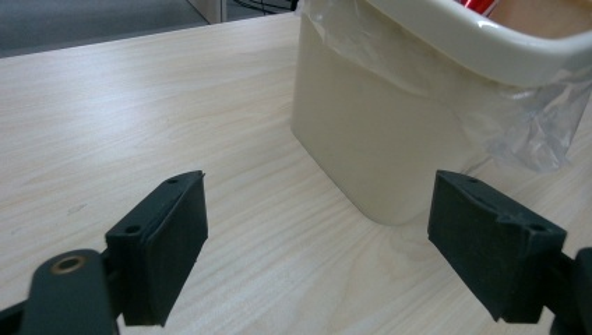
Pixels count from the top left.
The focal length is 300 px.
Of pixel (25,161) and pixel (413,152), the camera is closer to pixel (413,152).
The bin wall at (377,131) is at a depth of 18.4 cm.
Behind pixel (236,260), at a greater camera distance, sits pixel (115,23), by 138.9 cm.
The z-distance from the camera to pixel (214,208) is 21.6 cm.
The real-world distance between pixel (236,260) and the bin wall at (377,131) is approximately 12.0 cm.
From the lens, pixel (39,84) is about 27.2 cm away.
